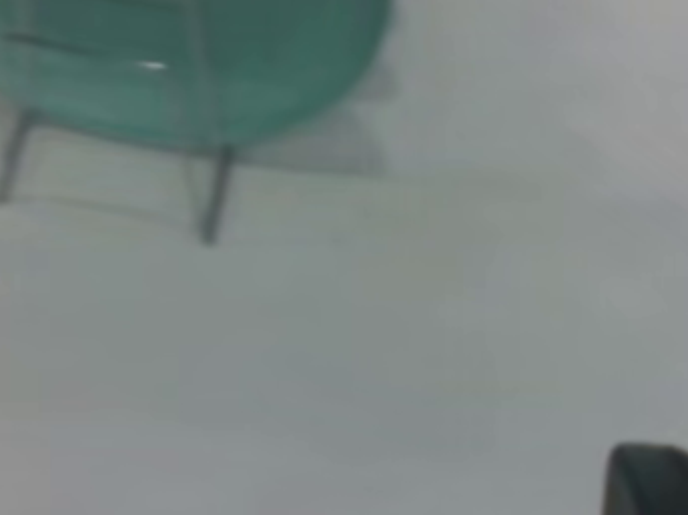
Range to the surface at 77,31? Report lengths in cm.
about 47.3 cm
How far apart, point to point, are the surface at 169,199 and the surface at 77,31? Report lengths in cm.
about 7.6 cm
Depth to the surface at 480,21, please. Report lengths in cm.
about 55.9 cm
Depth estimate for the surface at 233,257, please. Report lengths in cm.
about 48.4 cm
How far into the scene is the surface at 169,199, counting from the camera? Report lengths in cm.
about 49.4 cm
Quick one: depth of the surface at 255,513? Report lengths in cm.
about 43.2 cm
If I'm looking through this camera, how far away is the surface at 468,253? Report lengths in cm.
about 49.6 cm
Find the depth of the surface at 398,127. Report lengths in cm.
about 52.4 cm
